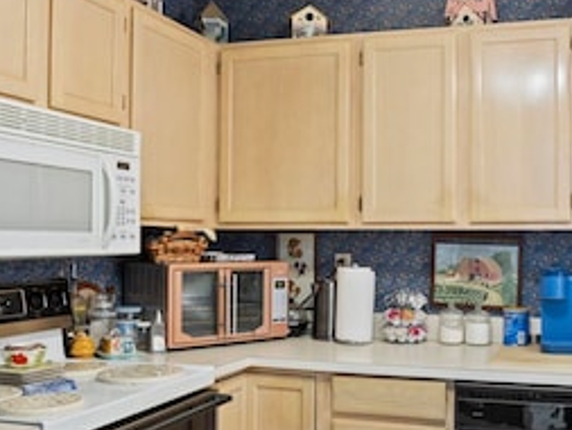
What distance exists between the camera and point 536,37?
102 inches

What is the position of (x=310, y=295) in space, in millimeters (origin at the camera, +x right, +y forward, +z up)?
(121, 3224, -360)

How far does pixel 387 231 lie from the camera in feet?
10.2

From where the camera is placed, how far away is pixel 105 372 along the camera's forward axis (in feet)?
7.13

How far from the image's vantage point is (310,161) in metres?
2.95

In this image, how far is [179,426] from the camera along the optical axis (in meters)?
2.09

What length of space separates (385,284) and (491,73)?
3.28 feet

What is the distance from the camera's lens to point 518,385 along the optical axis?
2.25m

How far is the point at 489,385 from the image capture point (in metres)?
2.29

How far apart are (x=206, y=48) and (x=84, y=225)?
110 centimetres

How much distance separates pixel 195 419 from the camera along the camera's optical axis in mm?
2169

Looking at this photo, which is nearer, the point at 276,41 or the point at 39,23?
the point at 39,23

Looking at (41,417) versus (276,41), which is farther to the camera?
(276,41)

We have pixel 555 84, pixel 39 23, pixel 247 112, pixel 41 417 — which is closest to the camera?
pixel 41 417

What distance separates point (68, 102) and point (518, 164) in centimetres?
156

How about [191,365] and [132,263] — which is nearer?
[191,365]

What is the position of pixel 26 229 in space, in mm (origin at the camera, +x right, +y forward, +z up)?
(-685, 2041, -42)

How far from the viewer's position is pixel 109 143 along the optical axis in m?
2.36

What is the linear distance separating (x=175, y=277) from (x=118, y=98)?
0.66 metres

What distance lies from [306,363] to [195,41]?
1.35 m

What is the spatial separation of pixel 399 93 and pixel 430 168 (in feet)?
1.05

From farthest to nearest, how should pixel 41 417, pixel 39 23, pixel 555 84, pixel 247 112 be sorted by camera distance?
pixel 247 112 > pixel 555 84 > pixel 39 23 > pixel 41 417

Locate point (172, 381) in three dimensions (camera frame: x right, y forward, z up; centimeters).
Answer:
(-31, 211, -48)
